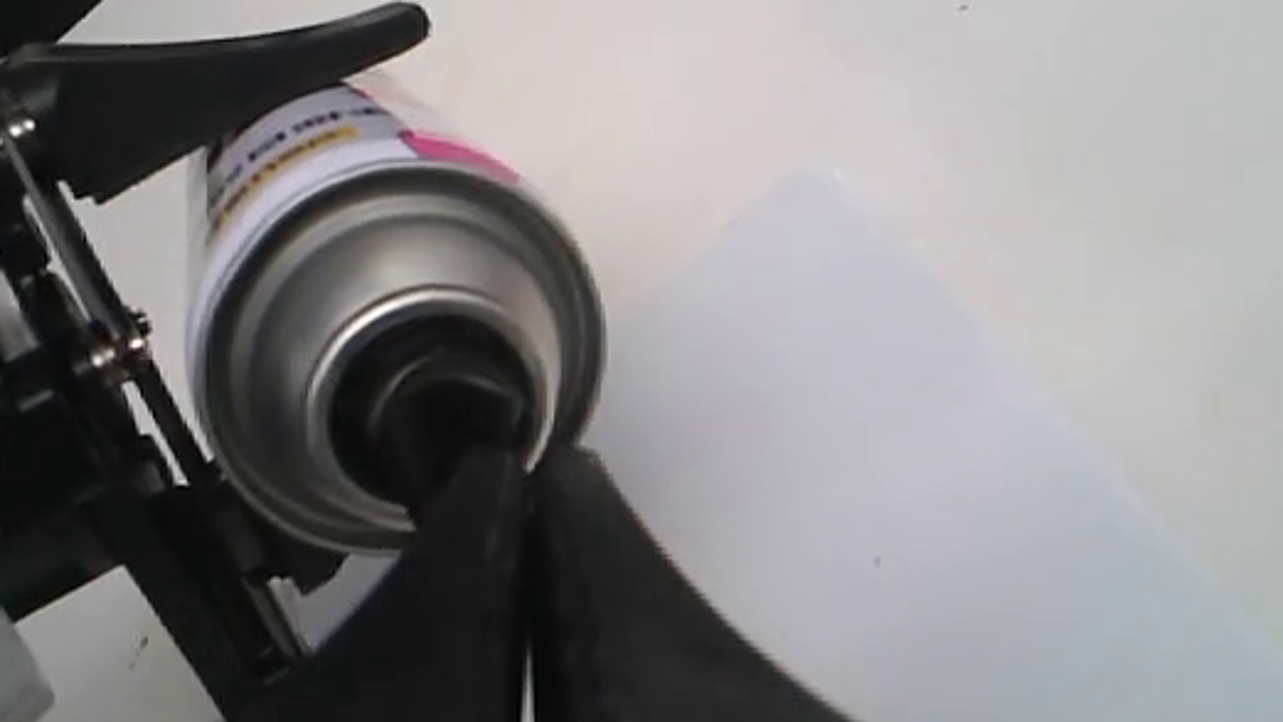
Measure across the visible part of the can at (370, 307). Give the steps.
Real span: about 5.8 cm
Edge pixels: (200, 414), (540, 201)
Span in the image = sqrt((540 - 200)^2 + (414 - 201)^2) = 401 px
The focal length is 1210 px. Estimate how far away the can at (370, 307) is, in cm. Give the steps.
Distance from the camera = focal length * real span / span in the image = 1210 * 5.8 / 401 = 17.5 cm
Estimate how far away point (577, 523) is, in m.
0.098
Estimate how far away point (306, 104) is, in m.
0.224
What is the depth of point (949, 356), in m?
0.300
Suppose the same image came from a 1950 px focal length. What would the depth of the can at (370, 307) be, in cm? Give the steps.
Distance from the camera = focal length * real span / span in the image = 1950 * 5.8 / 401 = 28.2 cm
